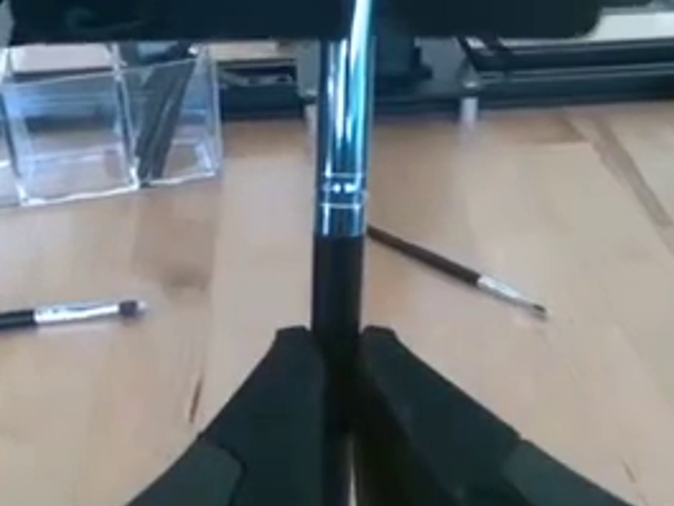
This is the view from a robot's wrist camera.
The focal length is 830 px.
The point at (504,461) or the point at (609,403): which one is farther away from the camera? the point at (609,403)
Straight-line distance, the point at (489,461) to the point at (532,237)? 40cm
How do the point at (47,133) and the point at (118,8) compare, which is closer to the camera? the point at (118,8)
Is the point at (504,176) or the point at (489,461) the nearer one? the point at (489,461)
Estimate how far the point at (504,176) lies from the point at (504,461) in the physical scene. 46cm
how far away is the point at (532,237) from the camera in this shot 46cm
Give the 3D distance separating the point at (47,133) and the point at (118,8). 38cm
